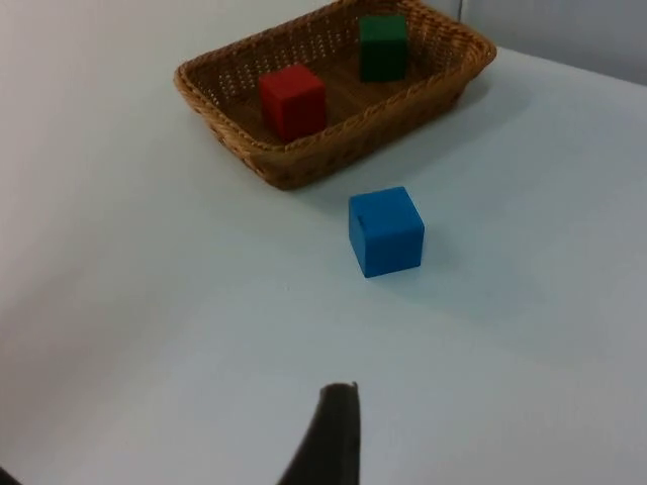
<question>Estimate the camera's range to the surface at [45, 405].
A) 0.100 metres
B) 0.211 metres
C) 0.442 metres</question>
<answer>C)</answer>
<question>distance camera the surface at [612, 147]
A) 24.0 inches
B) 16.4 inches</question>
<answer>A)</answer>
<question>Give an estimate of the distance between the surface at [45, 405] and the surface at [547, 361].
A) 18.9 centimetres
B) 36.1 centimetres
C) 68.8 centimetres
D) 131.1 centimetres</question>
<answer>B)</answer>
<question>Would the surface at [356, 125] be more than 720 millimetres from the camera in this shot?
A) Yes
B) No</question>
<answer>B)</answer>
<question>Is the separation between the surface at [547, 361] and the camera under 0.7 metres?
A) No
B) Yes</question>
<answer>B)</answer>
